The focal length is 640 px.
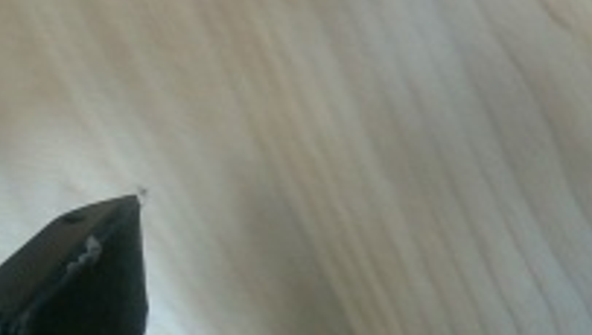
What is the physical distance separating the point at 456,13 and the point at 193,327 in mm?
102

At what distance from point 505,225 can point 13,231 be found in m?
0.12

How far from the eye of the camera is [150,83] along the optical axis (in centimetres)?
15.7

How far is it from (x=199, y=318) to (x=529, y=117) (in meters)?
0.10

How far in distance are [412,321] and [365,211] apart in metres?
0.03

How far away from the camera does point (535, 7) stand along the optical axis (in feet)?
0.53

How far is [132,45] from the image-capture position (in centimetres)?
15.8

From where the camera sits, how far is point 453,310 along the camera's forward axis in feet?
0.50

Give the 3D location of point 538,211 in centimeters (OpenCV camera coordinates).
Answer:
(6.1, 1.1, 15.6)

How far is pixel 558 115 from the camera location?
0.522 ft

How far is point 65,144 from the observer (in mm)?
155

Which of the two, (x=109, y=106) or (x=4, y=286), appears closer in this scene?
(x=4, y=286)

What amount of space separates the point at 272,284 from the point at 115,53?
6.8 cm

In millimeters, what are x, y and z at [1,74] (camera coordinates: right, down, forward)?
(-70, -22, 157)

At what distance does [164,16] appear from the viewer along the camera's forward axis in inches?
6.28

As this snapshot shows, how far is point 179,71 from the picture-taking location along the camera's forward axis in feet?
0.52

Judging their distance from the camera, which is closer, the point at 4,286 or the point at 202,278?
the point at 4,286

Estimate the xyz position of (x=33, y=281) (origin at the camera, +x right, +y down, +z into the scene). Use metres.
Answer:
(-0.029, 0.013, 0.071)

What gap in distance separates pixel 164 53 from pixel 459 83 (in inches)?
2.89

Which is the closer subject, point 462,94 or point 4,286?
point 4,286

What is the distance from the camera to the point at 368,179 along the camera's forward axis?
0.512 ft
